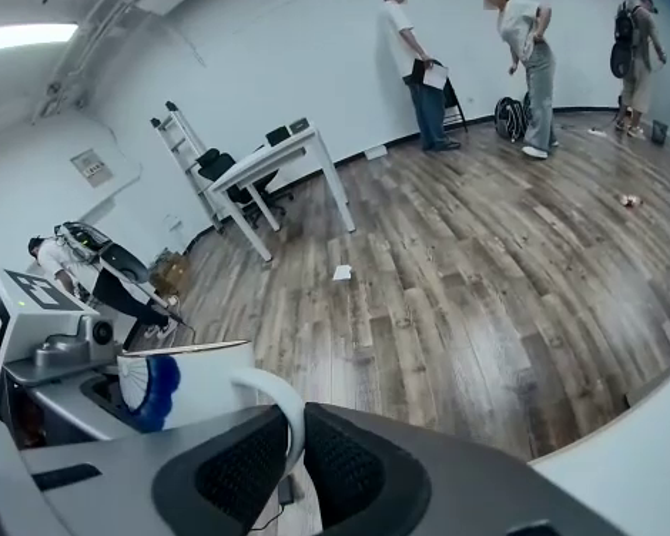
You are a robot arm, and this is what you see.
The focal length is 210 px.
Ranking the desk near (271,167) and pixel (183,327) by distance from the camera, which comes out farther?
pixel (183,327)

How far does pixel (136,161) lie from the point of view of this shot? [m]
2.38 m

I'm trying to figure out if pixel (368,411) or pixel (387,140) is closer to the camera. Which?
pixel (368,411)

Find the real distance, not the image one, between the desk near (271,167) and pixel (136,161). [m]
2.97 m

